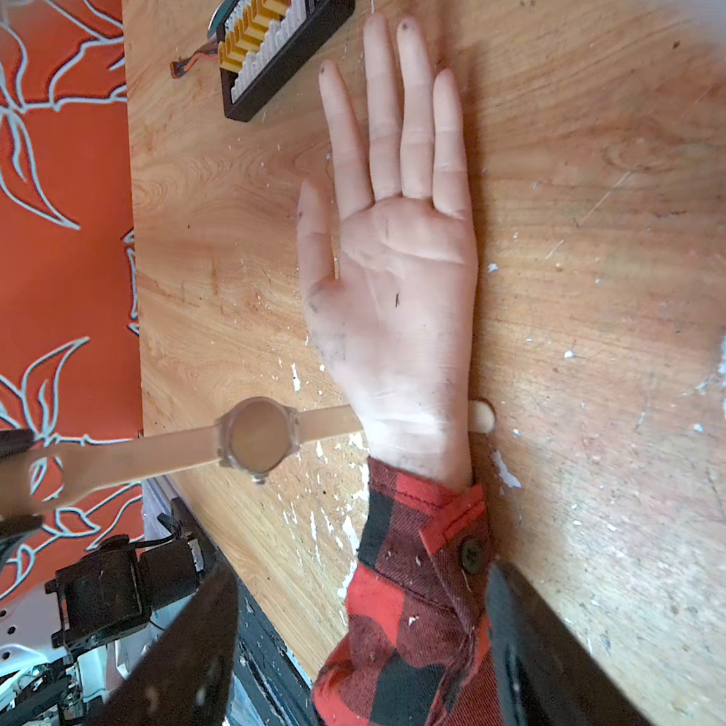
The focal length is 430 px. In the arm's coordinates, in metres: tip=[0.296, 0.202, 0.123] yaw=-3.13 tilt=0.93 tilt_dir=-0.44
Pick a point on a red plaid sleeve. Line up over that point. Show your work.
Red plaid sleeve: at (407, 676)
Going straight down, the gripper lands at: (585, 467)
Offset right in the image: about -0.048 m
Offset up in the image: about -0.089 m
Image right, in the arm's axes = (cos(yaw), sin(yaw)) = (cos(-3.13), sin(-3.13)) = (-1.000, -0.012)
Image up, in the arm's axes = (-sin(yaw), cos(yaw)) = (0.012, -1.000)
Move = offset right * image right + offset up * image up = -0.048 * (-1.000, -0.012) + (-0.089) * (0.012, -1.000) = (0.047, 0.090) m
Goal = tip + move = (0.296, 0.202) + (0.047, 0.090) = (0.343, 0.292) m
Distance to move = sqrt(0.047^2 + 0.090^2) = 0.102 m
Lined up before moving (within 0.02 m)? 0.102 >= 0.02, so no
